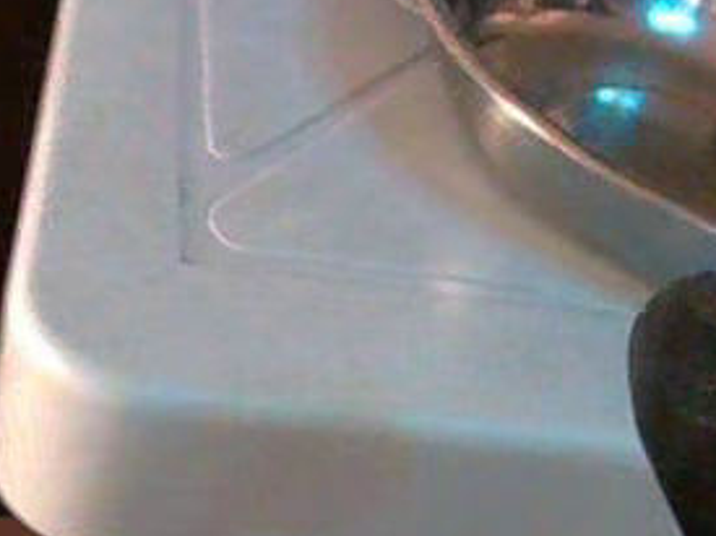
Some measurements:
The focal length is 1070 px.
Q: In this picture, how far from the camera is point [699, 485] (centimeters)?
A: 9.1 cm
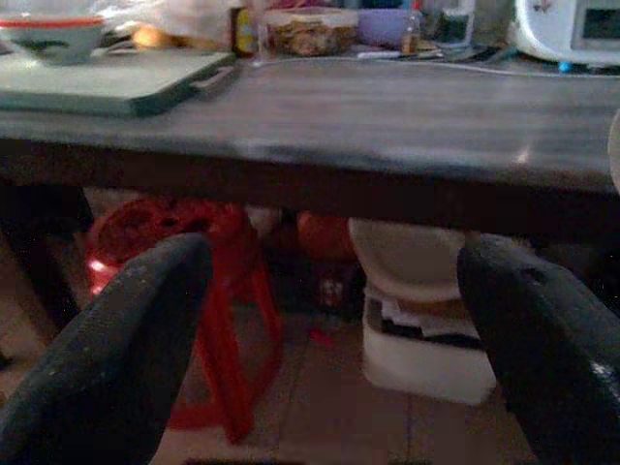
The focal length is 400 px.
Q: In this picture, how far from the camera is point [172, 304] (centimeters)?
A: 7.6 cm
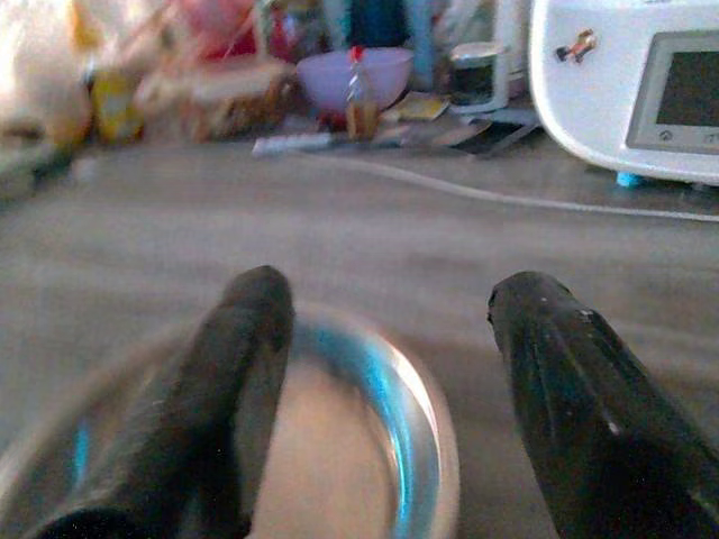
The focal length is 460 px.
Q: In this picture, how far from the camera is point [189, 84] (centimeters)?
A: 46.4 cm
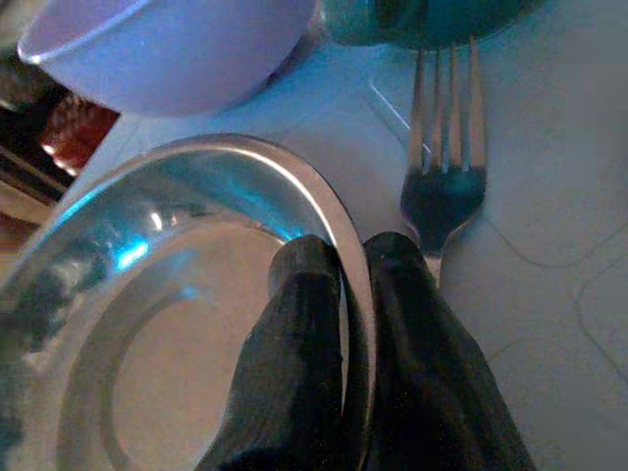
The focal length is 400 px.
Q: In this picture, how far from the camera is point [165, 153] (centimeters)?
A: 13.8 cm
